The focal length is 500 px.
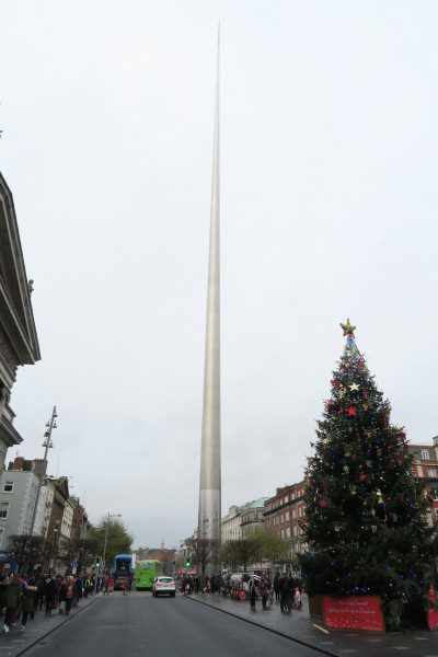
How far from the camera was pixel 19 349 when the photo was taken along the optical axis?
25422mm

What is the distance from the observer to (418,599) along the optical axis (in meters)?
17.2

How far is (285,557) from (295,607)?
49.9m

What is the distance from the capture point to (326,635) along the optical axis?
1630cm

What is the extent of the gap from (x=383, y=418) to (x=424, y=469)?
51.6 metres

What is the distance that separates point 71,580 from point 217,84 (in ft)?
228

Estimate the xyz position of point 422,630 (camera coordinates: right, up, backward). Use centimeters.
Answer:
(713, -1058, -1745)

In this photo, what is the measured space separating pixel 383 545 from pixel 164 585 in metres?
29.6

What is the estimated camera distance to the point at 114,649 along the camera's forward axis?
13.8m

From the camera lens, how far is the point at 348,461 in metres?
18.7

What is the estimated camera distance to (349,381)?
20266mm

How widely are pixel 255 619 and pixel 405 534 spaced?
8807mm

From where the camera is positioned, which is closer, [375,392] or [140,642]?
[140,642]

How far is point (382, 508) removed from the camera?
1809 centimetres

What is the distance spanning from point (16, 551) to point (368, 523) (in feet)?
90.3

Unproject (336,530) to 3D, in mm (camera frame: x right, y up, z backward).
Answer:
(4174, -7163, -17641)

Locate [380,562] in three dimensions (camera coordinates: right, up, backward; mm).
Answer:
(5453, -7892, -16797)

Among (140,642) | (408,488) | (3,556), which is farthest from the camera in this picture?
(3,556)

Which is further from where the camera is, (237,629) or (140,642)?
(237,629)

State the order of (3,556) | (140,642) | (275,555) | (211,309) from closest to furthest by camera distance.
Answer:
(140,642), (3,556), (211,309), (275,555)

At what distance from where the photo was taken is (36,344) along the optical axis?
27.4 metres

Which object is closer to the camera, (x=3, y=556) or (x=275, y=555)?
(x=3, y=556)

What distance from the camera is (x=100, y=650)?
1373cm
